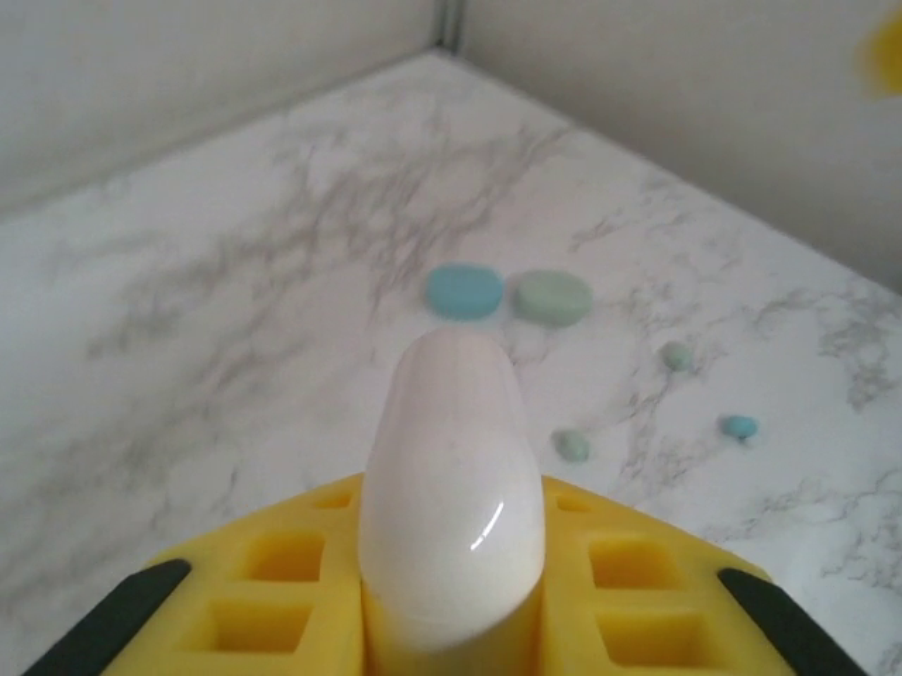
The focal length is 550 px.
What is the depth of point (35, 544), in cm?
29.2
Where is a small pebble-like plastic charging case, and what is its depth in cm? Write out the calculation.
Location: (464, 292)
Endpoints: (424, 291), (502, 291)
Span in the image = 502 - 424 = 78 px
Physical span ≈ 6.0 cm
Depth = focal length × physical span / span in the image = 550 × 6.0 / 78 = 42.3 cm
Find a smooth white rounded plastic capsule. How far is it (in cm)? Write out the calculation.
Location: (451, 493)
Endpoints: (362, 489), (541, 489)
Span in the image = 541 - 362 = 179 px
Physical span ≈ 2.2 cm
Depth = focal length × physical span / span in the image = 550 × 2.2 / 179 = 6.8 cm
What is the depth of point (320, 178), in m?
0.523
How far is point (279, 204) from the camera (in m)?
0.491
